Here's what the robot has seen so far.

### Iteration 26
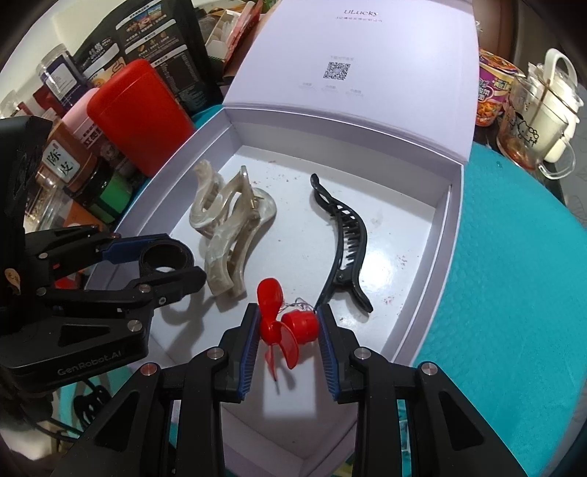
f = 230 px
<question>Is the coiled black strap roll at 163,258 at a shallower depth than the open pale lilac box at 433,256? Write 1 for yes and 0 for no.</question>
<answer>0</answer>

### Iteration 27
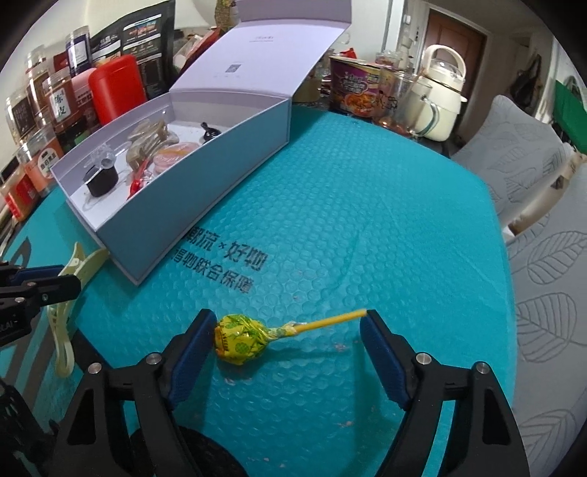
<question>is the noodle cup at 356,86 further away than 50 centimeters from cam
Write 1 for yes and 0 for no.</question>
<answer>0</answer>
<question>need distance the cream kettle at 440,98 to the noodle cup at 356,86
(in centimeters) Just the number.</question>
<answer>15.3</answer>
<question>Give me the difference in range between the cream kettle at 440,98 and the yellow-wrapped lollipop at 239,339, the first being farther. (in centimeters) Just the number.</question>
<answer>15.4</answer>
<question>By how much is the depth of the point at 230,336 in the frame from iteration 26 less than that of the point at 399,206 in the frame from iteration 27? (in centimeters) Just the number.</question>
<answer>10.4</answer>
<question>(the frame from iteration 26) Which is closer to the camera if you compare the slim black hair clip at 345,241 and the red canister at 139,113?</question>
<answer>slim black hair clip</answer>
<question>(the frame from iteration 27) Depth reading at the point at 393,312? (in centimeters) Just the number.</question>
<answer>13.2</answer>
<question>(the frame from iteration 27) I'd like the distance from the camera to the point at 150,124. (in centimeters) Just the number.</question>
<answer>21.5</answer>
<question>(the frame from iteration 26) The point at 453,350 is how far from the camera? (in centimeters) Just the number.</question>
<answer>11.5</answer>
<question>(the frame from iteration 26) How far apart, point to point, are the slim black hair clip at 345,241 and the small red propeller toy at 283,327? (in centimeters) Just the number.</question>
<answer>7.5</answer>
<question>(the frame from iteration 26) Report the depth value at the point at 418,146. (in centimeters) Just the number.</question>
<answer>12.0</answer>
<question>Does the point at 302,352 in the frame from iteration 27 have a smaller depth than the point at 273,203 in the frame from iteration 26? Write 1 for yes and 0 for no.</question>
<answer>1</answer>
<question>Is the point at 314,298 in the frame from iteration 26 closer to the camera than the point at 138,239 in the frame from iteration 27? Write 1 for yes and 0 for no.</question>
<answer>0</answer>
